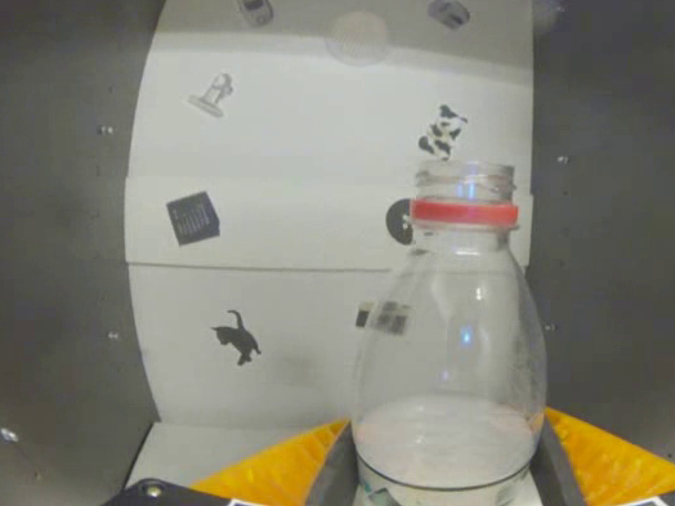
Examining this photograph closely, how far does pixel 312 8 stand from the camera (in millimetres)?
315

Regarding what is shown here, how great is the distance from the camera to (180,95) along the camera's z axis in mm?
313

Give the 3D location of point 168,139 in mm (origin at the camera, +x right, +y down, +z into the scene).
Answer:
(-149, -101, 318)

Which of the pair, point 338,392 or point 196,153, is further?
point 338,392

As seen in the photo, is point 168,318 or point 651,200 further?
point 168,318

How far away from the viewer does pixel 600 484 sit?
0.252 feet

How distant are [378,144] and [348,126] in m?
0.031

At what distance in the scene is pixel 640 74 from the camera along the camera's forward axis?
19.7 centimetres

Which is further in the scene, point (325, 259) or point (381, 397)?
point (325, 259)

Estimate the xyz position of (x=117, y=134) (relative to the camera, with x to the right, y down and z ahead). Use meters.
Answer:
(-0.181, -0.097, 0.282)

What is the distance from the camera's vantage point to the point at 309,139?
0.332 metres

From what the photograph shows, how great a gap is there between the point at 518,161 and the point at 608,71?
0.137 meters

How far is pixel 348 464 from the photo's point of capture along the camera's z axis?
0.399ft

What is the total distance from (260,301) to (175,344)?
3.75 inches

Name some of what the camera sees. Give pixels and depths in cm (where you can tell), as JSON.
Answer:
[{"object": "cabinet", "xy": [22, 259]}, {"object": "bottle", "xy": [447, 388], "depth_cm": 10.0}]

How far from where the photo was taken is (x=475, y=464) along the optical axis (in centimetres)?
10.2

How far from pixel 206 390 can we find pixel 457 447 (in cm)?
31.1

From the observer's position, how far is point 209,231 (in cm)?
33.3
